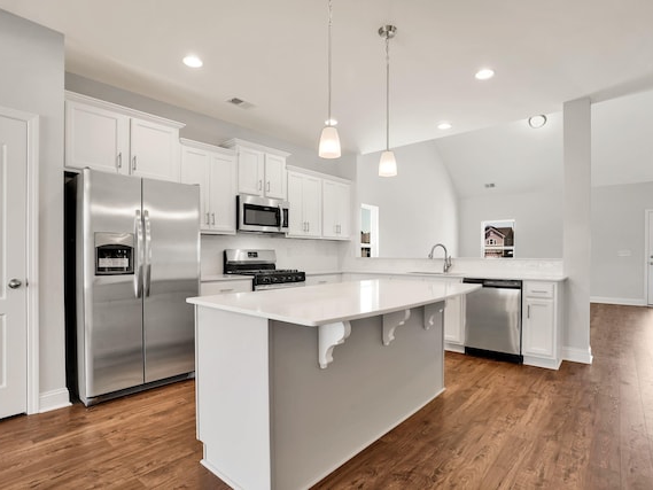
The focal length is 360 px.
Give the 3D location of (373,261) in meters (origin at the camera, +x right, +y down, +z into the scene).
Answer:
(0.74, 0.25, 5.68)

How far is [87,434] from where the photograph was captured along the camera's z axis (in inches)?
92.3

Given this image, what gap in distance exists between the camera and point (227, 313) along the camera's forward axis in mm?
1838

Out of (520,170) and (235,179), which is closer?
(235,179)

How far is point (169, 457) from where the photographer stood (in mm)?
2065

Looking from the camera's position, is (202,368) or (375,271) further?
(375,271)

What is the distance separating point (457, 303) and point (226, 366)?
10.2 feet

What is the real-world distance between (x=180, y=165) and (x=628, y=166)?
8.44m

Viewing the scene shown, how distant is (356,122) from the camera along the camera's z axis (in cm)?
451

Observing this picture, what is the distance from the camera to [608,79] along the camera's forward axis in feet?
10.9

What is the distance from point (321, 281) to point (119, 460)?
3.45 meters

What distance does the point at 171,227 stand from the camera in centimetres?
322

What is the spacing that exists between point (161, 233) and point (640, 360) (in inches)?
198

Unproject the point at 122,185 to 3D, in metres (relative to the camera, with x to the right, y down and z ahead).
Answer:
(-1.63, -0.48, 2.94)

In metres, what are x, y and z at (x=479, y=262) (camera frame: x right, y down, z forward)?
(1.91, 0.22, 4.51)

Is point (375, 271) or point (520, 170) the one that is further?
point (520, 170)

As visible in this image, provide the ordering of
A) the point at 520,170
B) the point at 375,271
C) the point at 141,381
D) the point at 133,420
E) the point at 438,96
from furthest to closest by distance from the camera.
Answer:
1. the point at 520,170
2. the point at 375,271
3. the point at 438,96
4. the point at 141,381
5. the point at 133,420

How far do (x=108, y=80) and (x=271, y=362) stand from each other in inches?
130

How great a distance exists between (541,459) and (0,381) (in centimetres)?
345

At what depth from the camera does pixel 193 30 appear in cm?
266

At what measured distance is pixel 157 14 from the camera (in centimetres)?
249

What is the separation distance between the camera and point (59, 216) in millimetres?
2792

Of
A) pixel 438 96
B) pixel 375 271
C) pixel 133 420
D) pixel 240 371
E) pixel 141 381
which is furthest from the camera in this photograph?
pixel 375 271
